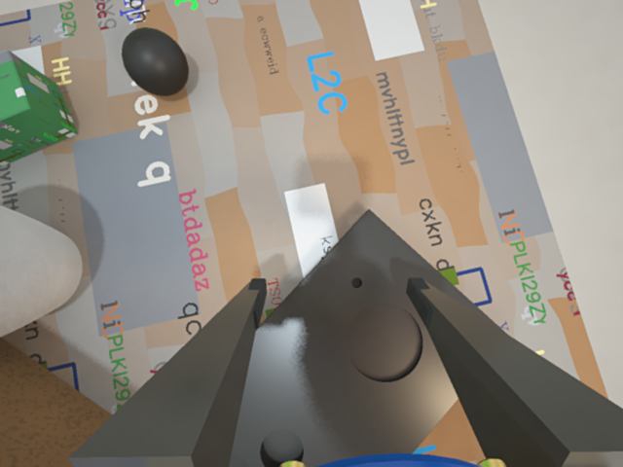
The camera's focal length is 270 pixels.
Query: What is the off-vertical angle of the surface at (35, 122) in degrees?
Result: Approximately 0 deg
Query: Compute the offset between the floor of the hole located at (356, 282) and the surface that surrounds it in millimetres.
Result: Approximately 6 mm
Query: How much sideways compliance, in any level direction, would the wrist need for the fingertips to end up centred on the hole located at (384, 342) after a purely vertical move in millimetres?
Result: Approximately 52 mm
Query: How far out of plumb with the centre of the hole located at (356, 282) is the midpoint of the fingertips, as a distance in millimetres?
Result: Approximately 17 mm
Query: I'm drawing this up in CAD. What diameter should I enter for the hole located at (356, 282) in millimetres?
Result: Approximately 7 mm
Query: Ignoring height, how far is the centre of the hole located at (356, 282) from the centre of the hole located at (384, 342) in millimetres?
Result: Approximately 42 mm
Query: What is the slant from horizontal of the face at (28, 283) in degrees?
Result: Approximately 80 deg
